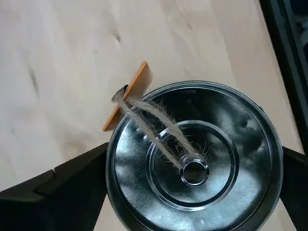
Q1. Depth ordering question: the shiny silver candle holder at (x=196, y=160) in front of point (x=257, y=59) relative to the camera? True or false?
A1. true

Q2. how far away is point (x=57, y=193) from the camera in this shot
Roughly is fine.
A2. Somewhere near 6 cm.

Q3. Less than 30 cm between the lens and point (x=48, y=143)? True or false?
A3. true

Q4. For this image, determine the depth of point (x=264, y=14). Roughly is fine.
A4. Its depth is about 22 cm.

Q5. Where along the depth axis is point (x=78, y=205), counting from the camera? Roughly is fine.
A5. 8 cm from the camera.

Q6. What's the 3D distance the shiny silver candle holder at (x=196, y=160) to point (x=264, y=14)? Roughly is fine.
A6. About 21 cm, straight-line.

